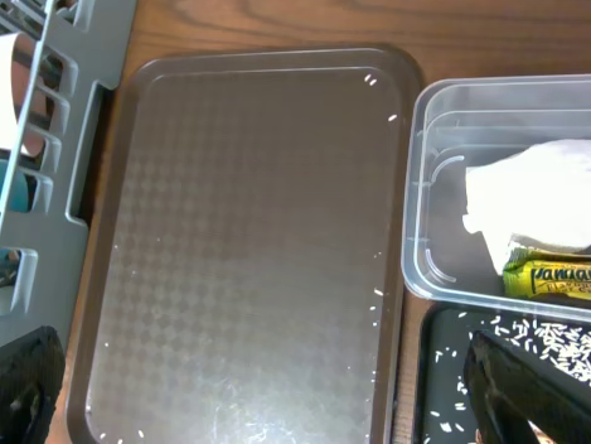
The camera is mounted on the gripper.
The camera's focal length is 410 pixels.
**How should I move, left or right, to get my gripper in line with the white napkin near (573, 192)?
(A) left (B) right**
B

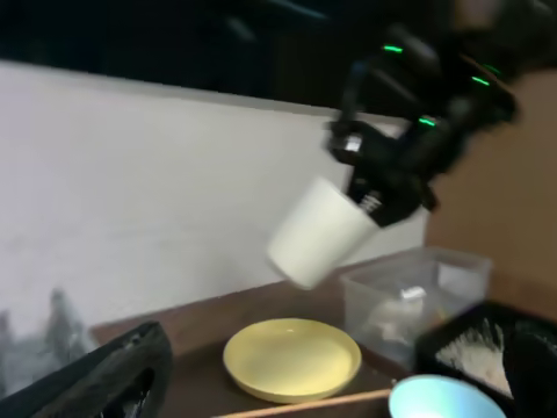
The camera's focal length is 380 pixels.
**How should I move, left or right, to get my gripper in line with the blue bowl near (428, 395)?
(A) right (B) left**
A

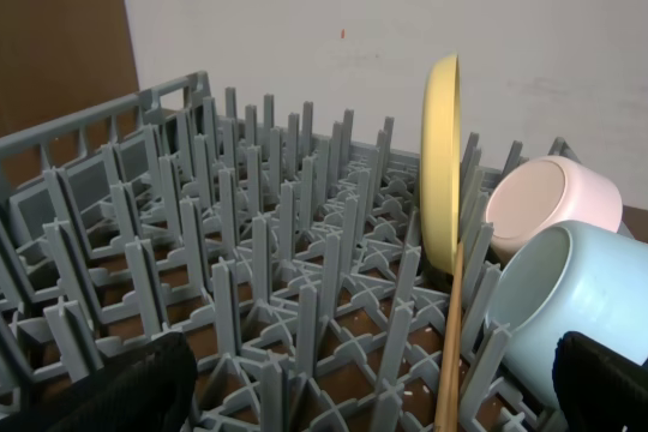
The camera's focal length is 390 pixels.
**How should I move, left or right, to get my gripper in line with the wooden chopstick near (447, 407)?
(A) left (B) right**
B

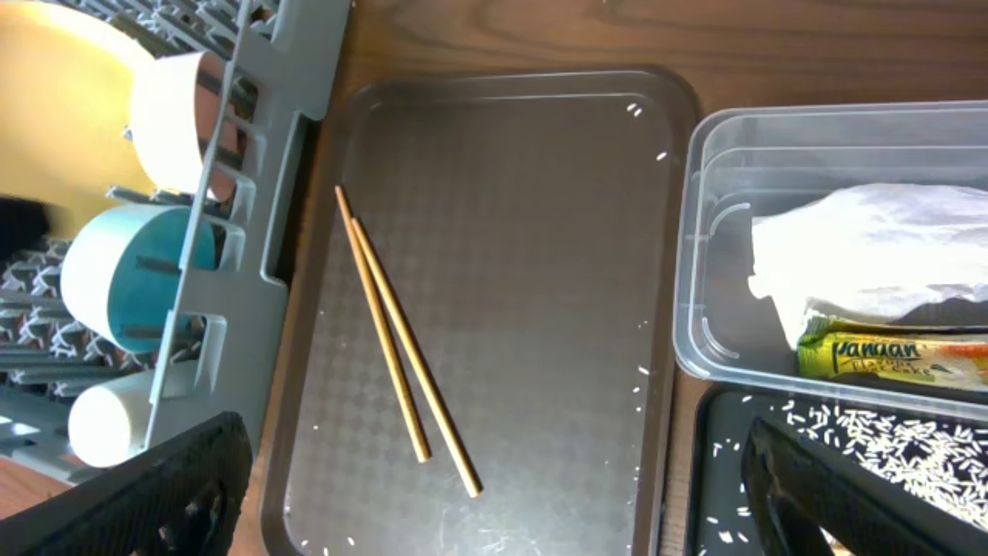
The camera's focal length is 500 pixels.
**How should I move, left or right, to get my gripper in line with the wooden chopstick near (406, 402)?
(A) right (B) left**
B

